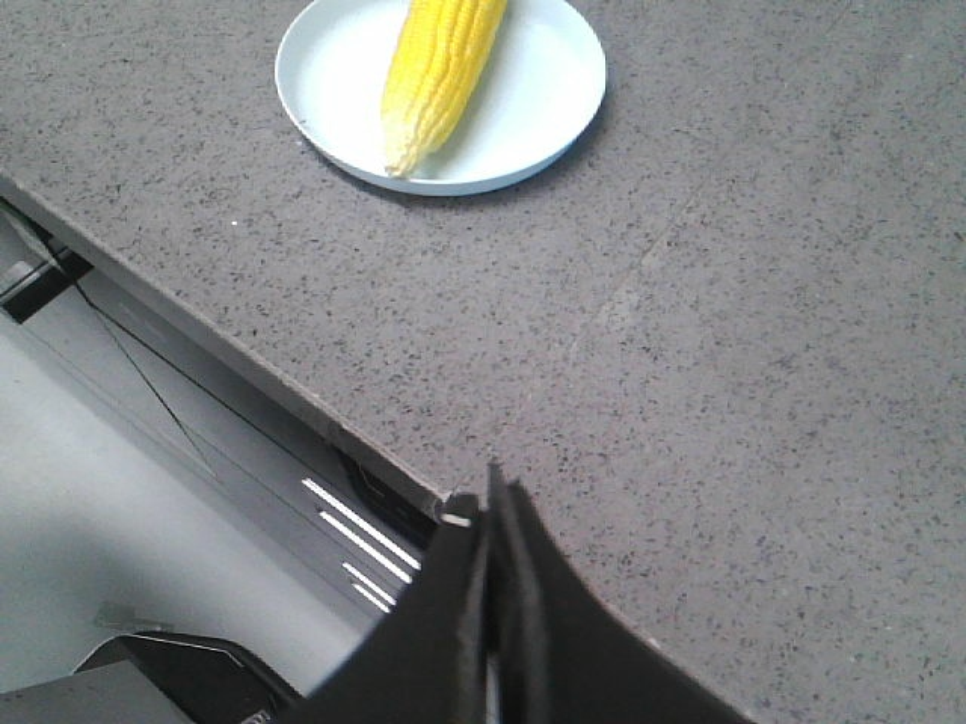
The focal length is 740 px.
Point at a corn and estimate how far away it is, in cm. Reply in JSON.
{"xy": [444, 46], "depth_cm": 38.5}
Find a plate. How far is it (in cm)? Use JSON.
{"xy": [538, 97], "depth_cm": 43.0}
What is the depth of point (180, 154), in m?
0.404
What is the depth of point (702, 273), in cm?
37.3
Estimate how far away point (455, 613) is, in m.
0.079
